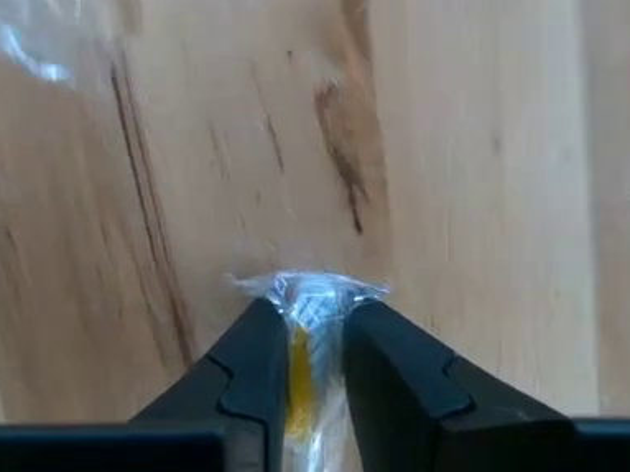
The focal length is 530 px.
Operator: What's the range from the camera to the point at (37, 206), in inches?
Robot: 3.9 in
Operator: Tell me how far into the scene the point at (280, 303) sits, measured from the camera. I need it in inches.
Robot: 4.0 in
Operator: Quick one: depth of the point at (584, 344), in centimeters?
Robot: 12.3 cm
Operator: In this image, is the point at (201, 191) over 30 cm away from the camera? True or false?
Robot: false
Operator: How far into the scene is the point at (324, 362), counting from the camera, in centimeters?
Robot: 9.9 cm
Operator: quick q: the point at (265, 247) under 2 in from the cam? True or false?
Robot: false
